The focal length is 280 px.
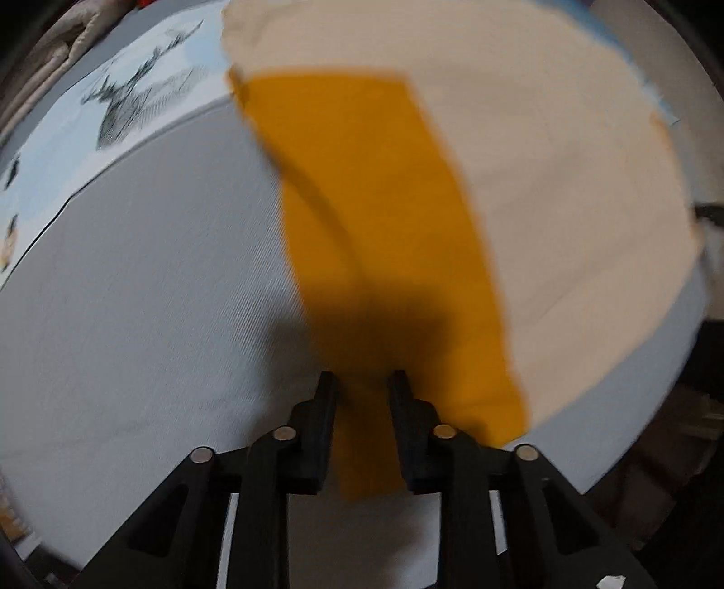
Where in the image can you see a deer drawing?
(131, 99)

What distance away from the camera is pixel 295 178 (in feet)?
0.424

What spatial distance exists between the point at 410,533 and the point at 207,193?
8.91 inches

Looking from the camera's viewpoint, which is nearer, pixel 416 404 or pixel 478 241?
pixel 416 404

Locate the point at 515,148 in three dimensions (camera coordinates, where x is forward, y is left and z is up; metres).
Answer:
(0.139, -0.101, 0.102)

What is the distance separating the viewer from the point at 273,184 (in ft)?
0.441

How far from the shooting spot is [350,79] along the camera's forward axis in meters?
0.130

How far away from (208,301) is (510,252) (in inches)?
6.30

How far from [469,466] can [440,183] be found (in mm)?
128

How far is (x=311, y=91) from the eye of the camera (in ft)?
0.421

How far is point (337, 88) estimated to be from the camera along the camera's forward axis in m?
0.129

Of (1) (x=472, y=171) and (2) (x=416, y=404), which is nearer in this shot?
(2) (x=416, y=404)

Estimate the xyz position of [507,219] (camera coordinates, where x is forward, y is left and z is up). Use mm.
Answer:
(135, -82, 48)

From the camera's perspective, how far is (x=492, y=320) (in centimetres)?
13.1

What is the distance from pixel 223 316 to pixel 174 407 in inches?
2.29

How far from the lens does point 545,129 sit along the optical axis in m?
0.145

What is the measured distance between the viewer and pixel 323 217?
0.128 metres
